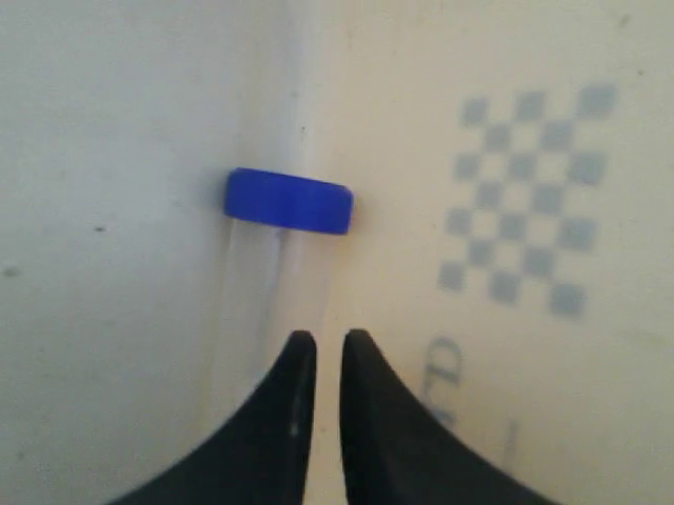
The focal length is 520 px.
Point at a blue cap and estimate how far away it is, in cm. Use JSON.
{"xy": [260, 197], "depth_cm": 14.0}
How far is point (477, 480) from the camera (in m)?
0.06
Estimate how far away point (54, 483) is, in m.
0.14
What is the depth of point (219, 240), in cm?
14.9
